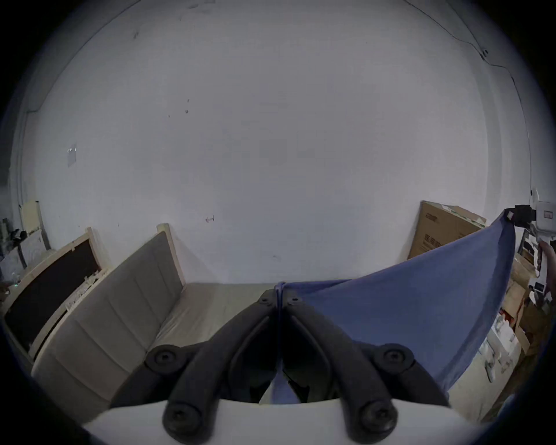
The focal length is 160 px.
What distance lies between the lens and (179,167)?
687 millimetres

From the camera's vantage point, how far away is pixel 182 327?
0.575m

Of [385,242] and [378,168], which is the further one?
[385,242]

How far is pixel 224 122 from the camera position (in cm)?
63.0

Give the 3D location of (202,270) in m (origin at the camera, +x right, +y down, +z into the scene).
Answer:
(-0.446, 0.277, 0.884)

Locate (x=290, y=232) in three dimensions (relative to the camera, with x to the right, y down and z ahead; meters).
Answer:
(0.058, 0.046, 0.824)

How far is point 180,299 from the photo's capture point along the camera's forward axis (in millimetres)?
747

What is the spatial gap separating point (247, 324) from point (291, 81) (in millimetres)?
861

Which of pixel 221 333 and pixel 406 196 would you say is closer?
pixel 221 333

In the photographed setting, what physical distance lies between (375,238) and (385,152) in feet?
1.594

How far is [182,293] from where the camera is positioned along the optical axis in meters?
0.795

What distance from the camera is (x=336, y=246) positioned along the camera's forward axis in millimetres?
862

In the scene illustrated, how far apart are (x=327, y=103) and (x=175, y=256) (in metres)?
1.132

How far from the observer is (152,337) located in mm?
469

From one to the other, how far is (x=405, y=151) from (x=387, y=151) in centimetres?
14.2

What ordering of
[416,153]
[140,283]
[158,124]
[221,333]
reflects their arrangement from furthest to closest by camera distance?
1. [416,153]
2. [158,124]
3. [140,283]
4. [221,333]

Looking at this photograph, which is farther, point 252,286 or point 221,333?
point 252,286

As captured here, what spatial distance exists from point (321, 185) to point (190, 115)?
0.720 metres

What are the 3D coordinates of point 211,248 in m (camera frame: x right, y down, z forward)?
(-0.360, 0.134, 0.839)

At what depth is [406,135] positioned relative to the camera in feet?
2.125

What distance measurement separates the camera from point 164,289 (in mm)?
660

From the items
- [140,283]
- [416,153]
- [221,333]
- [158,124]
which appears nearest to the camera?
[221,333]

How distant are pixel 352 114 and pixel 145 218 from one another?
4.073 feet
